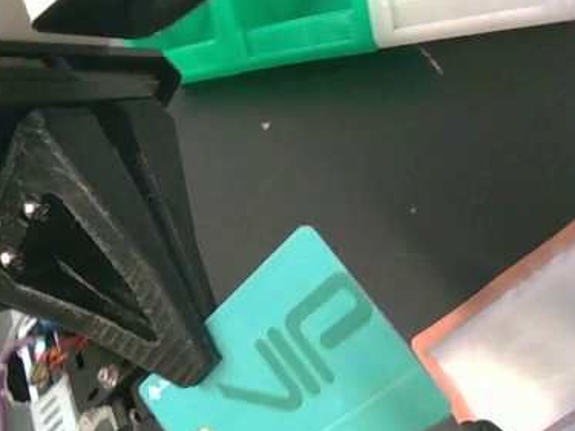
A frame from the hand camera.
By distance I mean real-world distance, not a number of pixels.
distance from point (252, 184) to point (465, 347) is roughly 21cm
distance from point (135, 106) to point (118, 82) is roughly 1cm
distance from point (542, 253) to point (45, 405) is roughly 36cm
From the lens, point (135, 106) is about 18cm away.
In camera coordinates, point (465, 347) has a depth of 29cm.
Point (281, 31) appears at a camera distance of 43cm.
